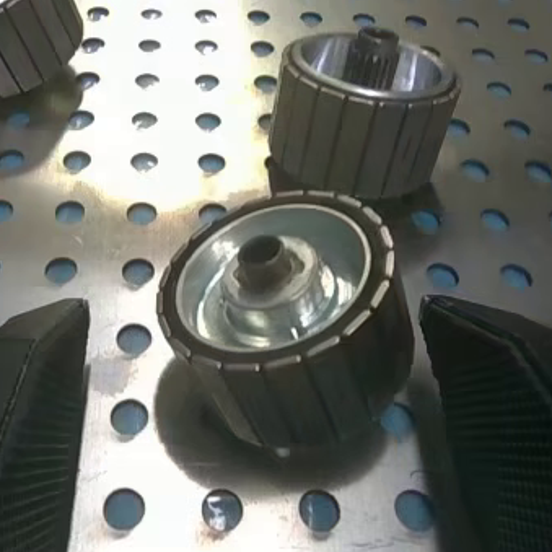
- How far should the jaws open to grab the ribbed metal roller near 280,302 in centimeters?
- 3.3 cm
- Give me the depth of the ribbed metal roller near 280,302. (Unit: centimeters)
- 9.1 cm
